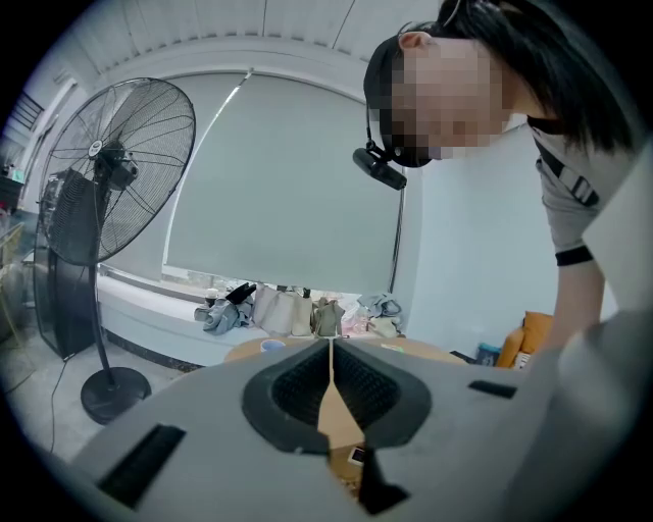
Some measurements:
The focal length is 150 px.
Prompt: Estimate the depth separation of the point at (435, 170) relative to the point at (212, 256).
(1) 25.9 cm
(2) 12.4 cm
Response: (1)

Prompt: Estimate the depth separation of the point at (447, 176) relative to the point at (202, 146).
(1) 22.9 cm
(2) 48.1 cm
Response: (1)

Prompt: What's the range from the camera to the point at (389, 333)?
(1) 57.4 cm
(2) 99.2 cm
Response: (2)

Prompt: Estimate the camera's range to the point at (412, 271).
(1) 464.9 cm
(2) 114.8 cm
(3) 231.1 cm
Response: (2)

Prompt: What is the depth value of the point at (421, 270)?
(1) 449.4 cm
(2) 110.2 cm
(3) 54.6 cm
(4) 222.6 cm
Response: (2)

Prompt: Give an estimate of the distance between the point at (212, 256) and the point at (412, 271).
(1) 147.5 cm
(2) 232.7 cm
Response: (1)

Prompt: How far do you reckon the point at (389, 333) is from the point at (202, 146)?
(1) 356.8 cm
(2) 196.5 cm
Response: (2)

